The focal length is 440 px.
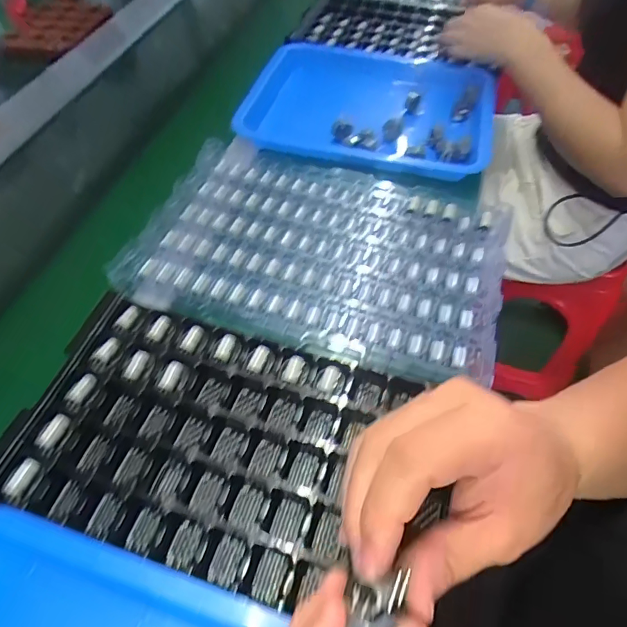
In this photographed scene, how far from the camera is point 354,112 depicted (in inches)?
29.31

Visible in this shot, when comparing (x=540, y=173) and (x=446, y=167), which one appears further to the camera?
(x=540, y=173)

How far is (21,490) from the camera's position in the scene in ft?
1.061

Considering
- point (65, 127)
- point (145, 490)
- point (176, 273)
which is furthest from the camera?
point (65, 127)

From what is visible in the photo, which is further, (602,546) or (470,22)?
(470,22)

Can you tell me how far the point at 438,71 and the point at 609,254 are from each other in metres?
0.403

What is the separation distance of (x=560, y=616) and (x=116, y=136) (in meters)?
1.642

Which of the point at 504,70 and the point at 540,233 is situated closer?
the point at 504,70

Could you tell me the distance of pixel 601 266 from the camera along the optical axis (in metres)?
0.739

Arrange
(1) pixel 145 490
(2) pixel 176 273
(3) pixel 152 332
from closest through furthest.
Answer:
(1) pixel 145 490, (3) pixel 152 332, (2) pixel 176 273

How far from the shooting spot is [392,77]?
2.270 feet

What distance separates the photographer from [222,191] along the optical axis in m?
0.515

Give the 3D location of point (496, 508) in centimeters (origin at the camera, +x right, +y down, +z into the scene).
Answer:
(7.9, 8.5, 19.1)

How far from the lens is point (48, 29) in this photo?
82.6 centimetres

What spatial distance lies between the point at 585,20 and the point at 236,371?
527 millimetres

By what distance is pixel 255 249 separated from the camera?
0.464m

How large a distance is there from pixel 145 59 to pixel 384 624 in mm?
1785

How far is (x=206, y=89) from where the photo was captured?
147.5 centimetres

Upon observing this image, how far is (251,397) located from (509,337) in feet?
3.777

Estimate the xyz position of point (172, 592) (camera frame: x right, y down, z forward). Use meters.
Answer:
(-0.089, 0.178, 0.281)

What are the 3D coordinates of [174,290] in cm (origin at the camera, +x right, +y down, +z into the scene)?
(-13.8, -2.3, 43.9)

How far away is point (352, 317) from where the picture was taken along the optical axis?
0.416m

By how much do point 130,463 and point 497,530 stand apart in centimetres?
28.2
